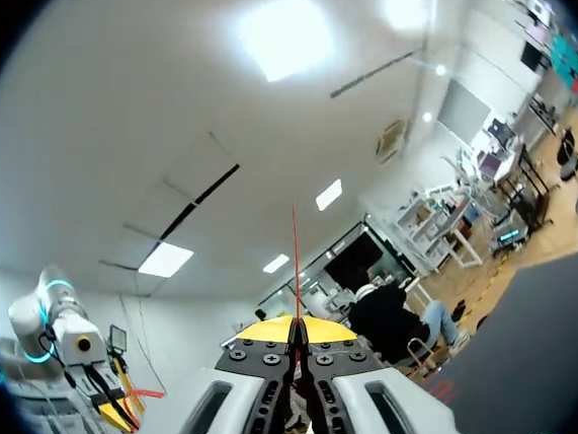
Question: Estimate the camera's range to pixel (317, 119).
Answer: From where the picture was taken, pixel (317, 119) is about 225.1 centimetres away.

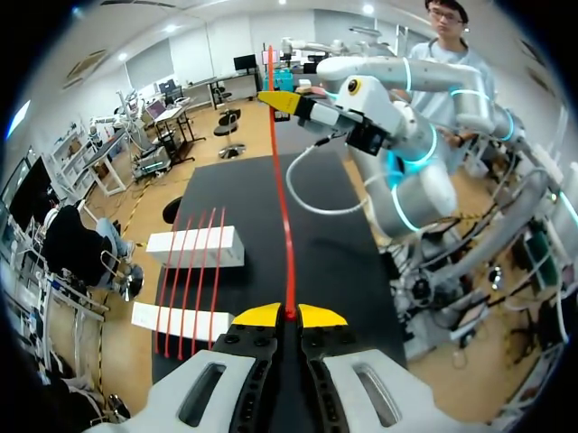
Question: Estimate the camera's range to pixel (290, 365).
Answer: From where the picture was taken, pixel (290, 365) is about 35.4 centimetres away.

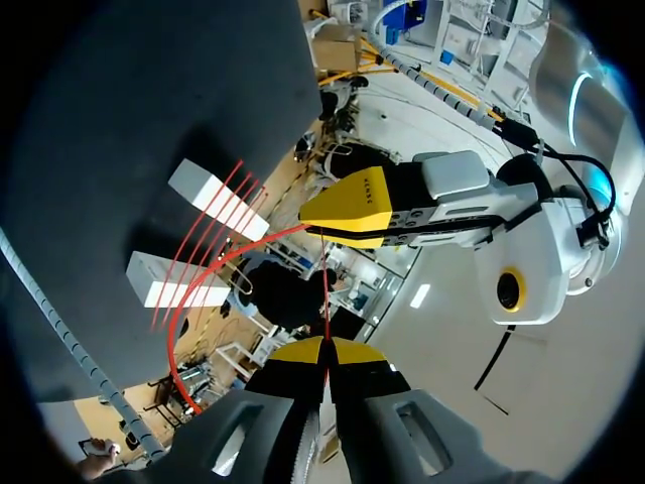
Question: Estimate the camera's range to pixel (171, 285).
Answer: From where the picture was taken, pixel (171, 285) is about 32.8 centimetres away.

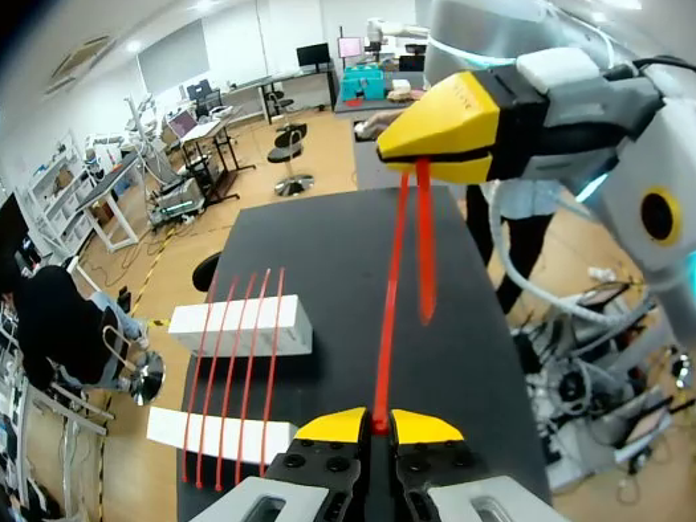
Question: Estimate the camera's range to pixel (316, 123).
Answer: From where the picture was taken, pixel (316, 123) is about 376.8 centimetres away.

